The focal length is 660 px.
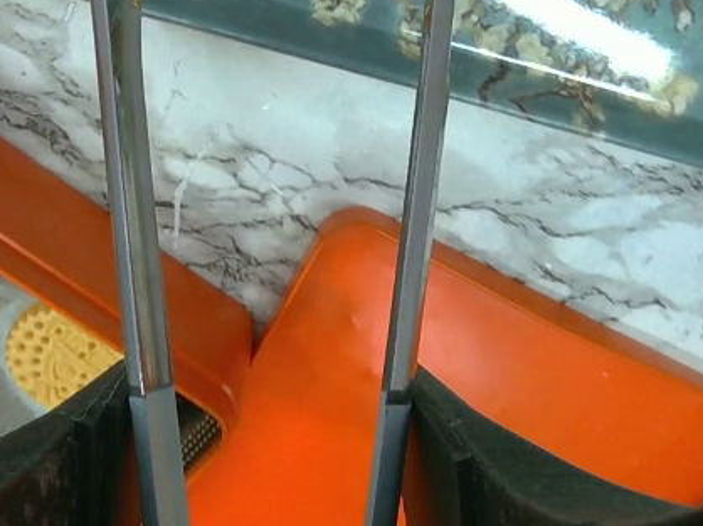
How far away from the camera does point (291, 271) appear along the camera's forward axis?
0.764 feet

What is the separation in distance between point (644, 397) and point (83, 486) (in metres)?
0.223

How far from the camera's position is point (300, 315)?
23.7 centimetres

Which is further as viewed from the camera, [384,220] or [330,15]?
[384,220]

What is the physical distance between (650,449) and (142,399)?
225 mm

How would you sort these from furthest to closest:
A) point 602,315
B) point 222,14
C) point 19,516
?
1. point 602,315
2. point 222,14
3. point 19,516

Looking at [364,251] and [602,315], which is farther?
[602,315]

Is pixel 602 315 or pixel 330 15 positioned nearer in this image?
pixel 330 15

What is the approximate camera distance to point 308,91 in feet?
0.682

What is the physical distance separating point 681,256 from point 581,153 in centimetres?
5.5

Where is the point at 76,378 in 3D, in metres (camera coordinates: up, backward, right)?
(-0.041, -0.227, -0.098)

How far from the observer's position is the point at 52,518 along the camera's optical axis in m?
0.083

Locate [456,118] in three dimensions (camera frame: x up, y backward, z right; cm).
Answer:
(4.6, -21.3, 3.3)

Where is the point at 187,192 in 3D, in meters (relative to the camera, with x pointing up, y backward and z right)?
(0.024, -0.219, -0.055)

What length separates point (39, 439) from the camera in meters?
0.093

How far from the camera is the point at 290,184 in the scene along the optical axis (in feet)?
0.721

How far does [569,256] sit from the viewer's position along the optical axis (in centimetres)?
23.4

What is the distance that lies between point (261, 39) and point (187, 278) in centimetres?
8.6

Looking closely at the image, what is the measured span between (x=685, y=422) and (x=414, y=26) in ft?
0.604

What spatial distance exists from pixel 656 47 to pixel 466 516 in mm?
170

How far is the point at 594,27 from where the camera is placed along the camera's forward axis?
199 mm

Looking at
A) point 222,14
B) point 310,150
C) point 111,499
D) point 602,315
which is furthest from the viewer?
point 602,315

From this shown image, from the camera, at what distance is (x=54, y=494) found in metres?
0.084
